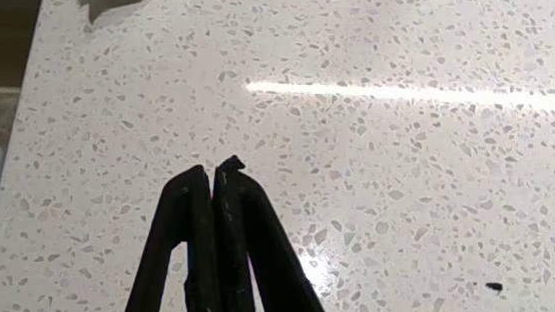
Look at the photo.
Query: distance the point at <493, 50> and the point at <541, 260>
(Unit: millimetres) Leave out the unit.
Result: 113
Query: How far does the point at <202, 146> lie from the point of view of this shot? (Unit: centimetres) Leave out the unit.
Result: 30
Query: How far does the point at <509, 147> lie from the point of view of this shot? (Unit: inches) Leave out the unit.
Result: 13
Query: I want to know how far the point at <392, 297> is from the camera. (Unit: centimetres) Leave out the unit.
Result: 28
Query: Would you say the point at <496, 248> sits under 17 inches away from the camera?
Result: yes
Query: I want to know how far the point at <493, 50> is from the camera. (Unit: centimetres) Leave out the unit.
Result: 35
